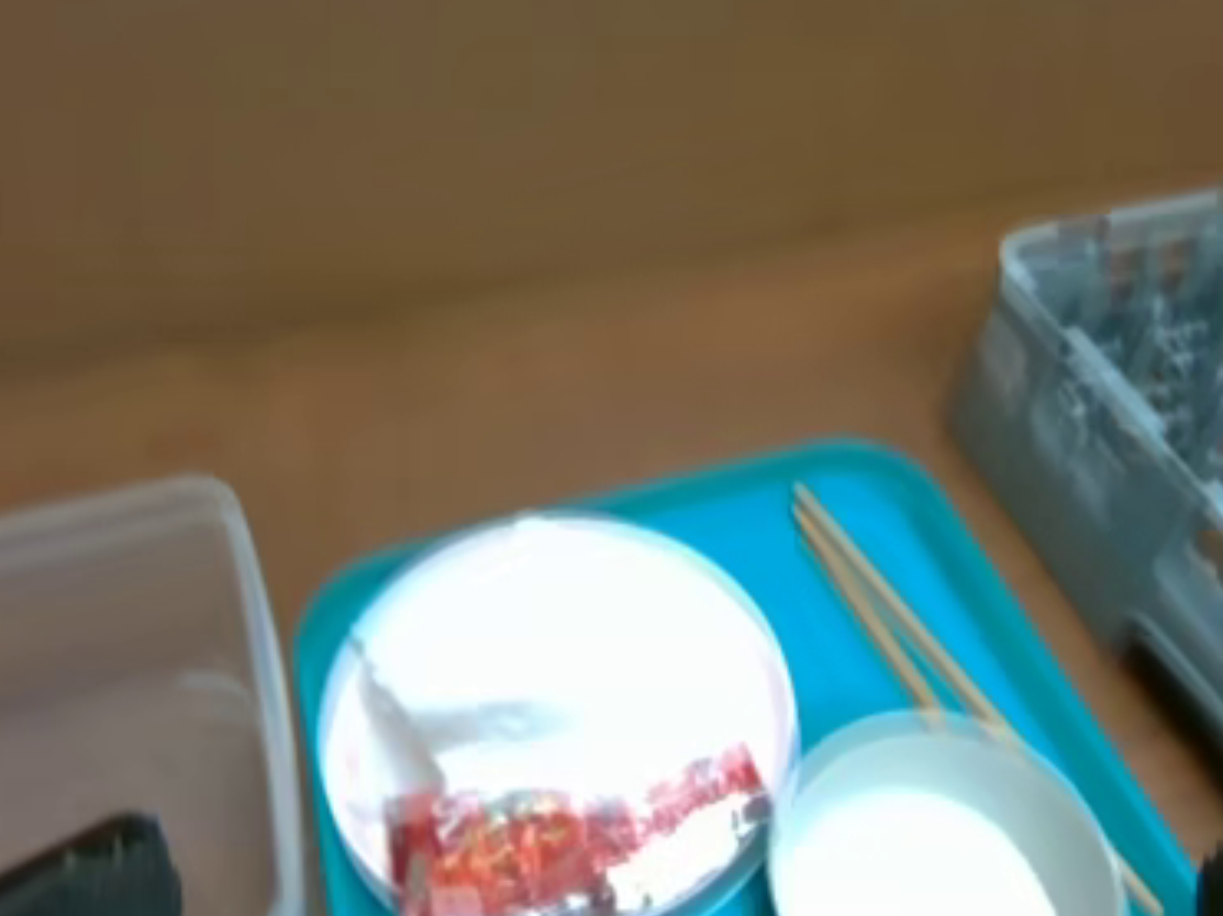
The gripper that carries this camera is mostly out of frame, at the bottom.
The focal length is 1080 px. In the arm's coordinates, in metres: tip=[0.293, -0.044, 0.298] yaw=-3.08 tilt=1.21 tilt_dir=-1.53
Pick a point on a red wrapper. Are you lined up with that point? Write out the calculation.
Red wrapper: at (515, 864)
Spot straight below the gripper: below the picture
Gap right in the picture ≈ -0.049 m
Gap up in the picture ≈ 0.117 m
Picture right, in the arm's axes = (cos(yaw), sin(yaw)) = (cos(-3.08), sin(-3.08)) = (-0.998, -0.062)
Picture up, in the arm's axes = (-sin(yaw), cos(yaw)) = (0.062, -0.998)
Move = gap right × picture right + gap up × picture up = -0.049 × (-0.998, -0.062) + 0.117 × (0.062, -0.998) = (0.056, -0.114) m
Target = tip + move = (0.293, -0.044) + (0.056, -0.114) = (0.349, -0.158) m
Distance to move = √(0.056² + (-0.114)²) = 0.127 m
Lined up (within 0.02 m)? 0.127 ≥ 0.02, so no
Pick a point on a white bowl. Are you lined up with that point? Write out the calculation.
White bowl: at (934, 818)
Spot straight below the gripper: below the picture
Gap right in the picture ≈ 0.104 m
Gap up in the picture ≈ 0.147 m
Picture right, in the arm's axes = (cos(yaw), sin(yaw)) = (cos(-3.08), sin(-3.08)) = (-0.998, -0.062)
Picture up, in the arm's axes = (-sin(yaw), cos(yaw)) = (0.062, -0.998)
Move = gap right × picture right + gap up × picture up = 0.104 × (-0.998, -0.062) + 0.147 × (0.062, -0.998) = (-0.095, -0.153) m
Target = tip + move = (0.293, -0.044) + (-0.095, -0.153) = (0.198, -0.197) m
Distance to move = √((-0.095)² + (-0.153)²) = 0.180 m
Lined up (within 0.02 m)? 0.180 ≥ 0.02, so no
